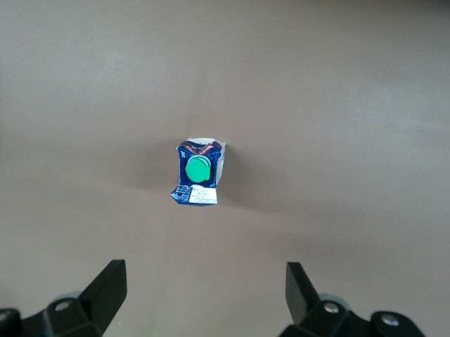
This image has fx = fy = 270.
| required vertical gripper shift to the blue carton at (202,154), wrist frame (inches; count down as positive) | -2.2 |
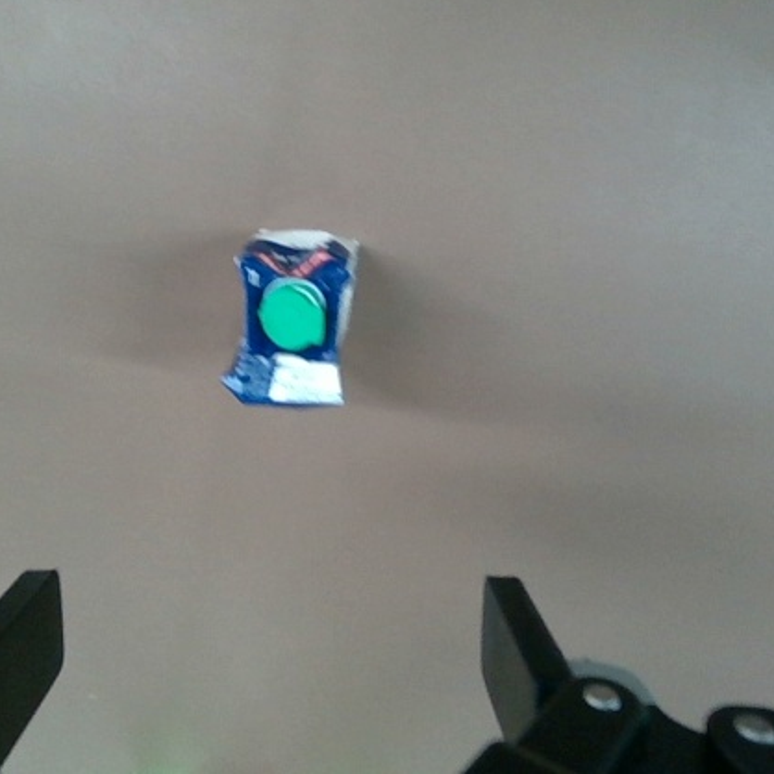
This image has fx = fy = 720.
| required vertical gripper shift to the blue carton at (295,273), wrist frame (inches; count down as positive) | -2.6 |
